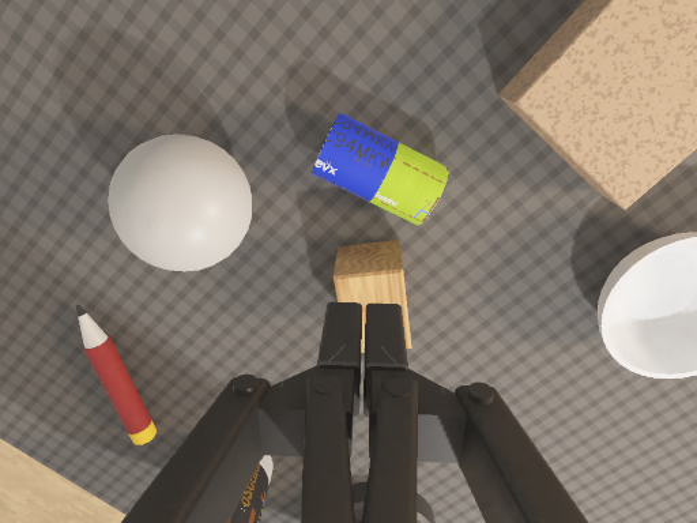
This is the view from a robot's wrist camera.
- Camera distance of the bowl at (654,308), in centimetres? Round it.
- 28 cm.
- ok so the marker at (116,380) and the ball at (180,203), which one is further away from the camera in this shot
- The marker.
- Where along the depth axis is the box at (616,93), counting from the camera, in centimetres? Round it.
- 20 cm.
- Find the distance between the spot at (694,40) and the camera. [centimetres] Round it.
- 19 cm.
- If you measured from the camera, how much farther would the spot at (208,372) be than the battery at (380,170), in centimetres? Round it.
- 10 cm.
